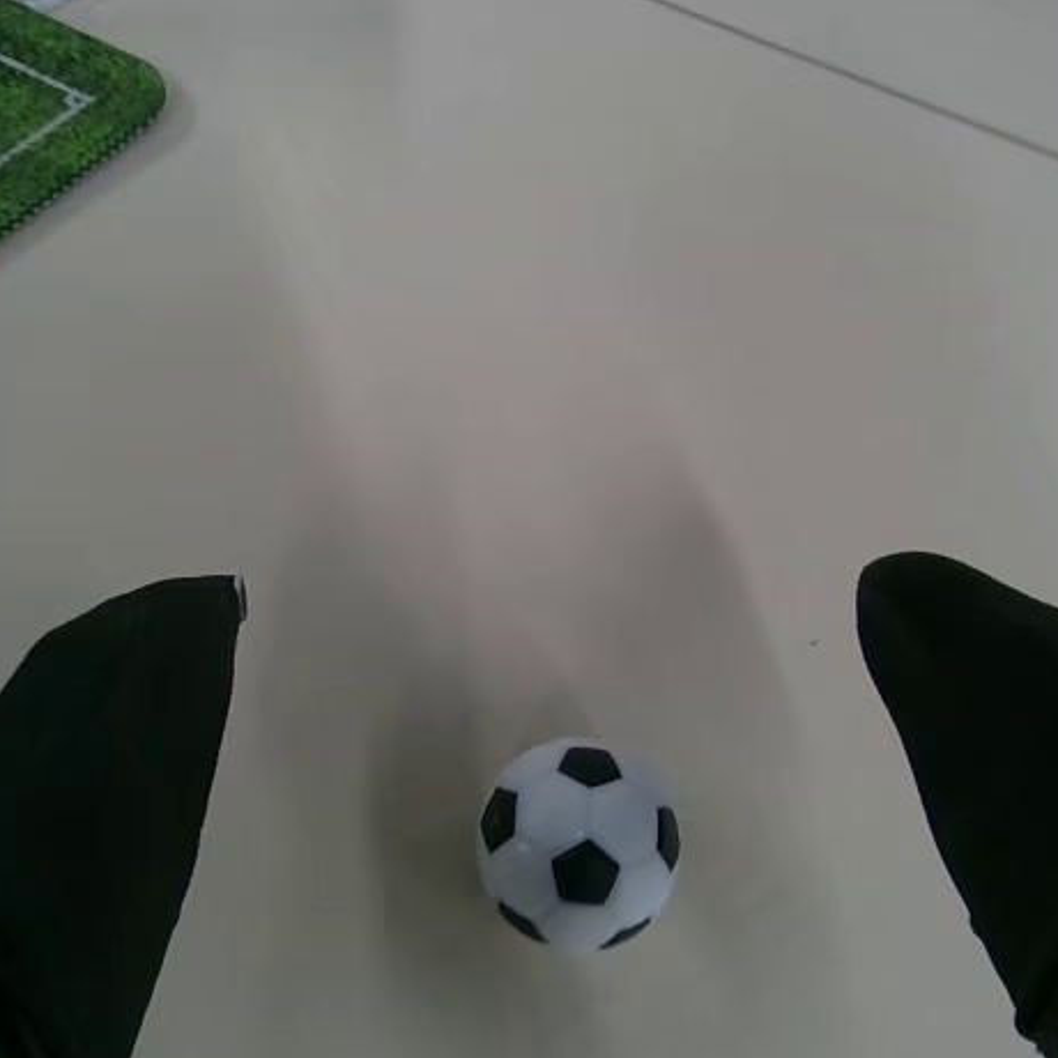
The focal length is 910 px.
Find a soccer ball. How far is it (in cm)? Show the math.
Position in the image: (580, 833)
Edges: (536, 938), (622, 752)
Size in the image = √((622 - 536)² + (938 - 752)²) = 205 px
Actual size ≈ 2.5 cm
Depth = focal length · actual size / size in the image = 910 · 2.5 / 205 = 11.1 cm
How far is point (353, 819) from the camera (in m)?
0.114
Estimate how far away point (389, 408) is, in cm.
15.2
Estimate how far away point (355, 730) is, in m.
0.122
